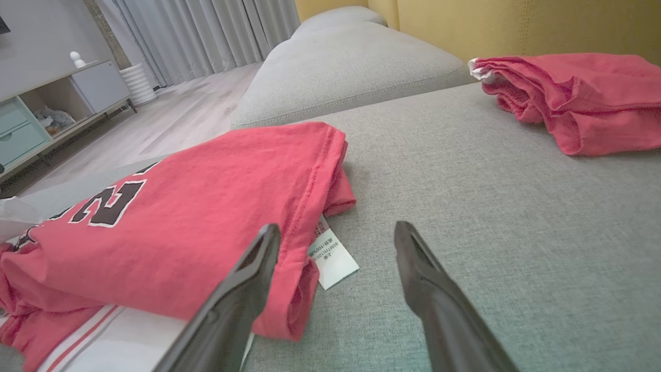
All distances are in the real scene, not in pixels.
What's the spatial distance between the point at (490, 216) and the point at (206, 49)?
Answer:
Best guess: 158.6in.
Measure the point at (304, 265) to the point at (564, 147), straight line.
Answer:
That's roughly 8.6in.
what is distance of the point at (304, 265) to the camera
Answer:
It's about 6.5in away.
please estimate depth for the point at (566, 223)
Answer:
The camera is 6.5in from the point at (566, 223).
What distance is there between the point at (218, 360) and the point at (427, 44)?
Answer:
I'd say 33.5in.
ok so the point at (206, 49) and the point at (490, 216), which one is further away from the camera in this shot
Answer:
That's the point at (206, 49).
